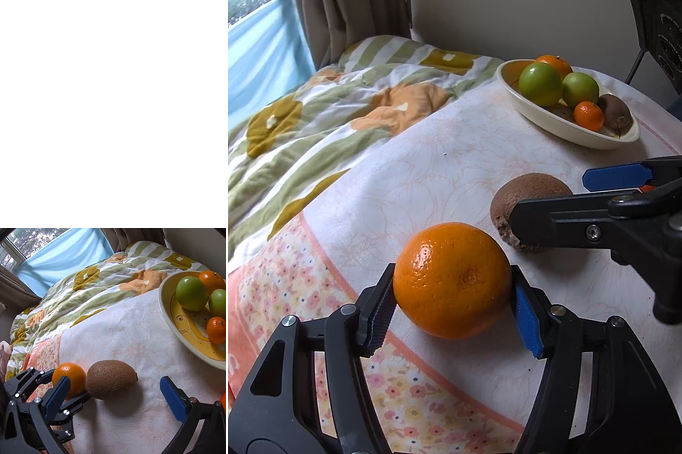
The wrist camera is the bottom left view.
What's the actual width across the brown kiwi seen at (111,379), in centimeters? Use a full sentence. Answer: The brown kiwi seen at (111,379) measures 5.9 centimeters across.
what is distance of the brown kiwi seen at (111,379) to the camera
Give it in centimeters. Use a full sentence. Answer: From where the picture was taken, the brown kiwi seen at (111,379) is about 10.8 centimeters away.
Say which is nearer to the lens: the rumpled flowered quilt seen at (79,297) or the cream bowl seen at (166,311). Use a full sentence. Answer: Looking at the rumpled flowered quilt seen at (79,297) and the cream bowl seen at (166,311), the camera sits closer to the cream bowl.
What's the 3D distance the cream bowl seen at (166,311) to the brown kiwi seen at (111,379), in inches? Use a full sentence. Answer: Measured point to point, the cream bowl seen at (166,311) and the brown kiwi seen at (111,379) are 4.3 inches apart.
